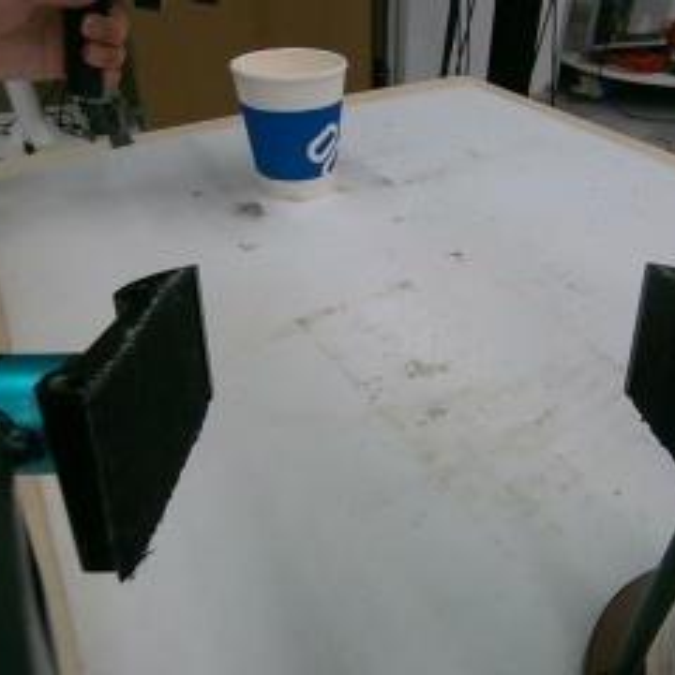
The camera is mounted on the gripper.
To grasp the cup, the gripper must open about 0.066 m.
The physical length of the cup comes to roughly 0.109 m.
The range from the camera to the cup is 0.397 m.
